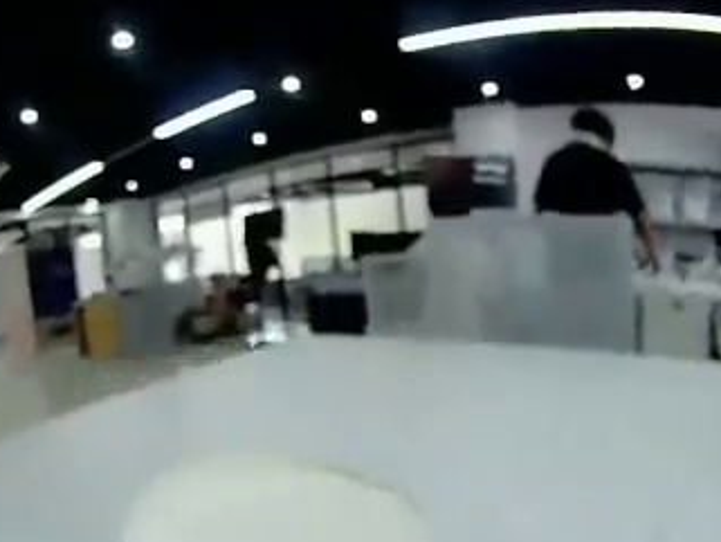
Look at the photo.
**Tell me which of pixel (x=614, y=383) and pixel (x=403, y=187) sits nearer to the lens.
1. pixel (x=614, y=383) 2. pixel (x=403, y=187)**
1. pixel (x=614, y=383)

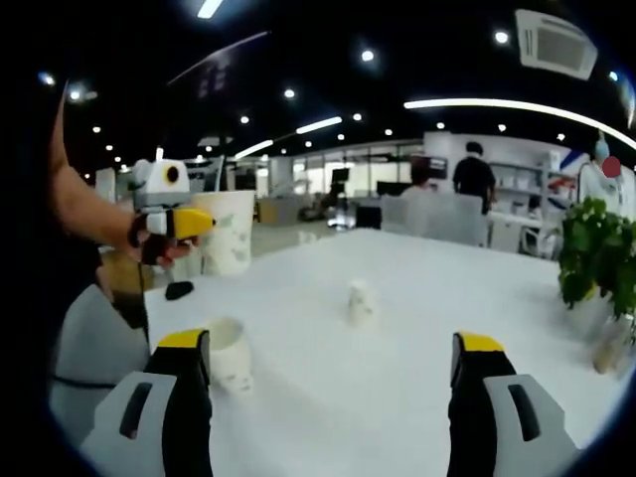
**Tell me which of pixel (x=207, y=238) and pixel (x=375, y=145) sits nearer to the lens.
1. pixel (x=207, y=238) 2. pixel (x=375, y=145)**
1. pixel (x=207, y=238)

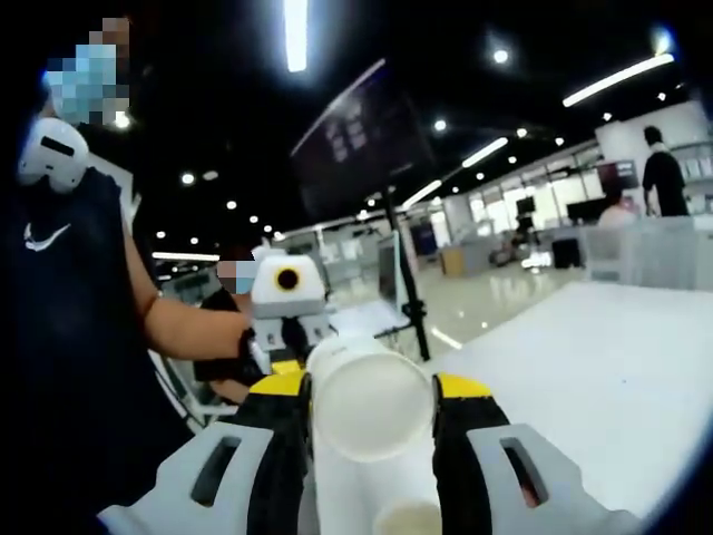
**Tell me which of pixel (x=535, y=252) and pixel (x=398, y=281) sits nearer to the lens.
1. pixel (x=535, y=252) 2. pixel (x=398, y=281)**
2. pixel (x=398, y=281)

